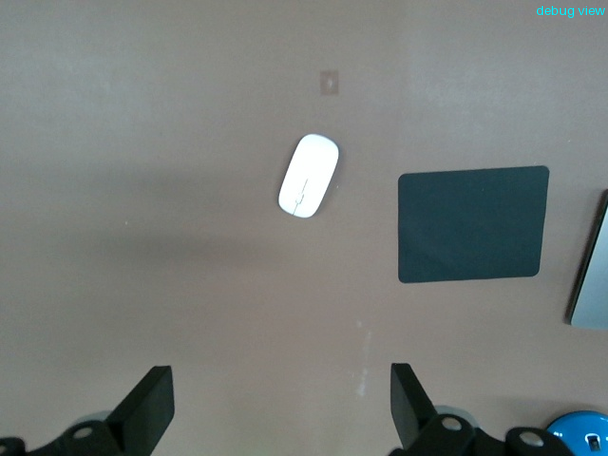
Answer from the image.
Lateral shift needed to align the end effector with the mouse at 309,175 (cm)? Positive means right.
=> 1.3
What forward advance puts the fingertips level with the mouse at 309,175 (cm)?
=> 34.6
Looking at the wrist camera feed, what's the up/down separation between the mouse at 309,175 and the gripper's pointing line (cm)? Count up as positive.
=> 10.9
